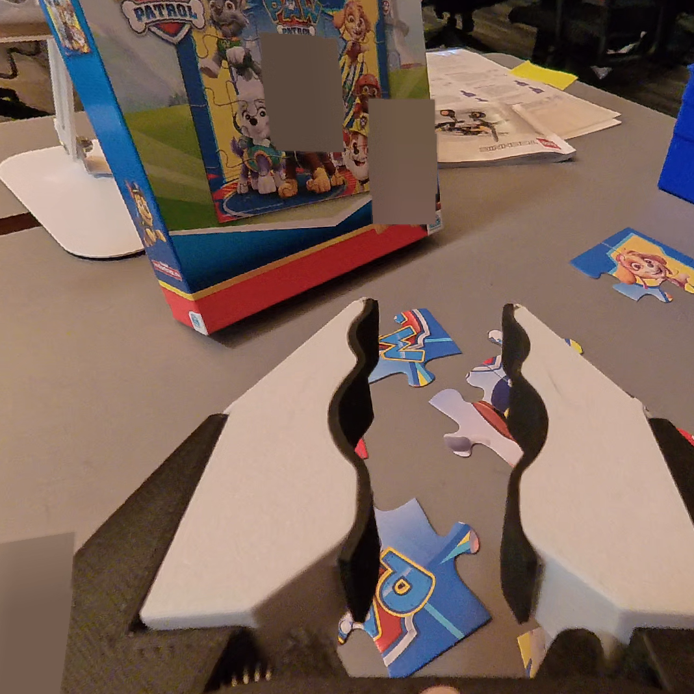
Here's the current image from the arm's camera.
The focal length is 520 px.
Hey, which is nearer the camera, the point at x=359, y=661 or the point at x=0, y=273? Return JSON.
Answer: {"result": "point at x=359, y=661"}
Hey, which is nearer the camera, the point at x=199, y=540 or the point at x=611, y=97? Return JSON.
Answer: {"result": "point at x=199, y=540"}
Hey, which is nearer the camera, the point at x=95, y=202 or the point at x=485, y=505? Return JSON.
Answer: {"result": "point at x=485, y=505"}
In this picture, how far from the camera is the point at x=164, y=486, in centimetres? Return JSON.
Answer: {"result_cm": 8.7}
